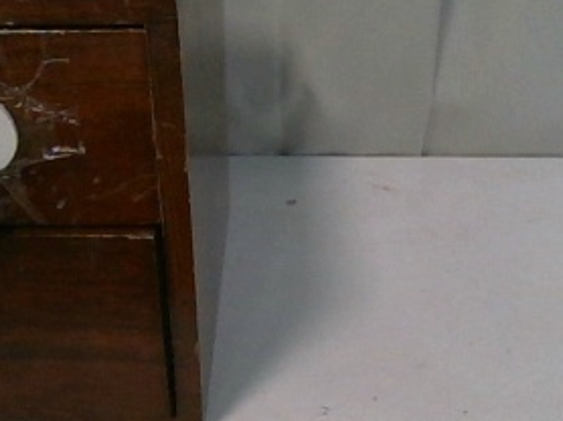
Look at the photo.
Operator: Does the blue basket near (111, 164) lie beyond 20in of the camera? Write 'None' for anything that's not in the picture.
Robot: None
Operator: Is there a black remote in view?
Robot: nope
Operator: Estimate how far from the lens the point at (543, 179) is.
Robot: 25.4in
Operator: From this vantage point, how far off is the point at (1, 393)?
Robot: 14.3in
